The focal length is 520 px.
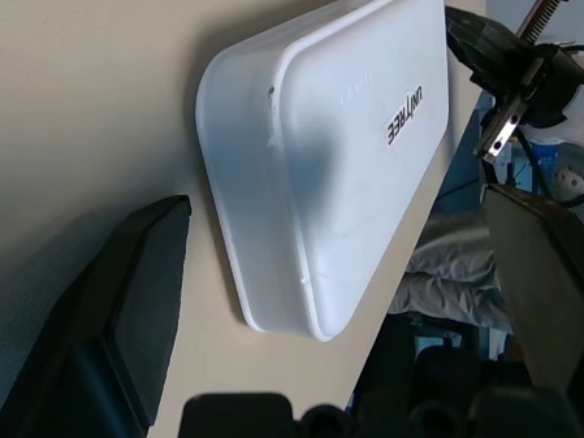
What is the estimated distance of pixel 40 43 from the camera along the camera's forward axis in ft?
0.319

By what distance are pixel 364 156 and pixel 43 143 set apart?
0.106 m

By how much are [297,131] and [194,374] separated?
78 millimetres

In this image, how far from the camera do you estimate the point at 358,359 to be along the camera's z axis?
29.1cm

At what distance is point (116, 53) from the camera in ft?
0.373

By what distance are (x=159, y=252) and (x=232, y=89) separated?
48mm

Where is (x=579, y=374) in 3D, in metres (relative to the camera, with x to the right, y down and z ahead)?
(0.045, 0.024, 0.081)

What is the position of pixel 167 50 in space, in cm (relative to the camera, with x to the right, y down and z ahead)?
(-3.1, -4.2, 12.8)

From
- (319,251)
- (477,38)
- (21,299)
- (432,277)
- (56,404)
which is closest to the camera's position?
(56,404)

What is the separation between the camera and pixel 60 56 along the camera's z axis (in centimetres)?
10.1

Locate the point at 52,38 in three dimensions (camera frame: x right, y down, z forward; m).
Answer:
(-0.047, -0.035, 0.099)

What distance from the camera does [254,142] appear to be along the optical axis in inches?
5.08

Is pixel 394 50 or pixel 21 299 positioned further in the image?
pixel 394 50

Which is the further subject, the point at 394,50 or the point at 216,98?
the point at 394,50

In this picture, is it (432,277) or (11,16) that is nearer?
(11,16)

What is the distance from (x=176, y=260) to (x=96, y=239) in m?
0.018

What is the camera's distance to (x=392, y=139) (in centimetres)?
20.7

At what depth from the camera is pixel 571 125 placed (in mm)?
399

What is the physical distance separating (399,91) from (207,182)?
102mm

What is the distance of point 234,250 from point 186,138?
0.035 m

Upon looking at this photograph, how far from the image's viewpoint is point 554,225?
0.310ft

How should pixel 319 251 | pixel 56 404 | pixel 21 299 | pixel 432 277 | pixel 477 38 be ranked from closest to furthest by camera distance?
pixel 56 404, pixel 21 299, pixel 319 251, pixel 477 38, pixel 432 277

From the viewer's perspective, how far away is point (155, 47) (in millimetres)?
124
